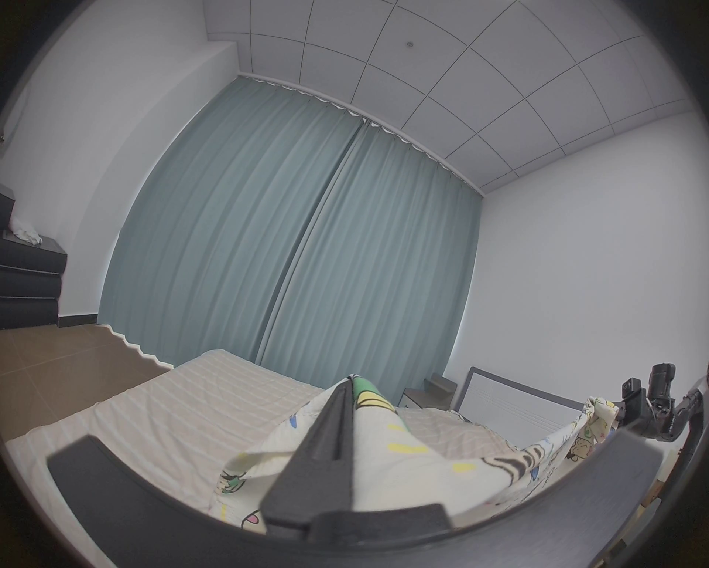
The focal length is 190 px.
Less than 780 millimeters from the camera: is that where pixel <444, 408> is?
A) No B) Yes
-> A)
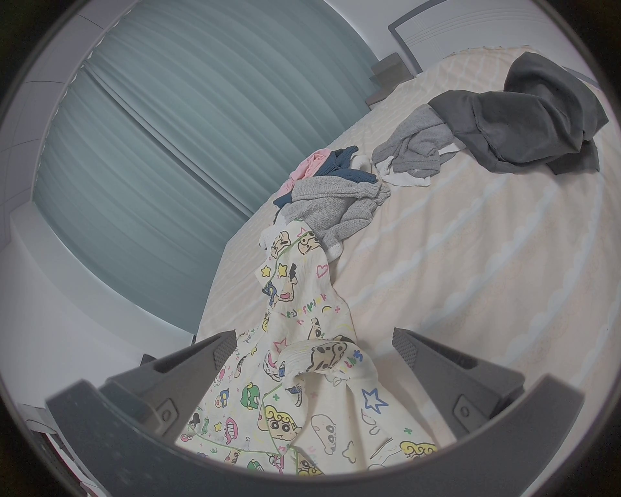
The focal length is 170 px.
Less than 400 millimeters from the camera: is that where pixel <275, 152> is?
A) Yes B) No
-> B)
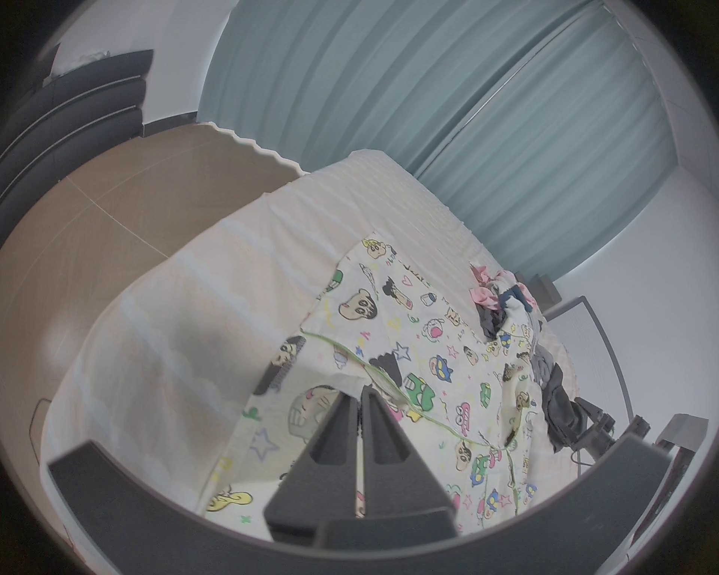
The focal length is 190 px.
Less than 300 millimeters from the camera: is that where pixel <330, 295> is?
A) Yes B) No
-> A)
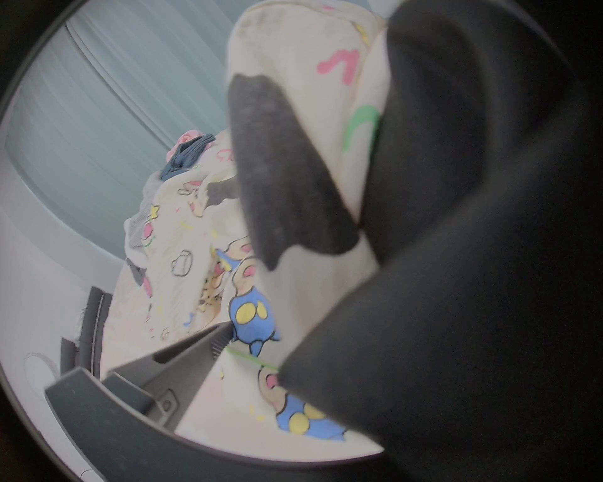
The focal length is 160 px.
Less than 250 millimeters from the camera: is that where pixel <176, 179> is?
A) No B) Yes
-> B)
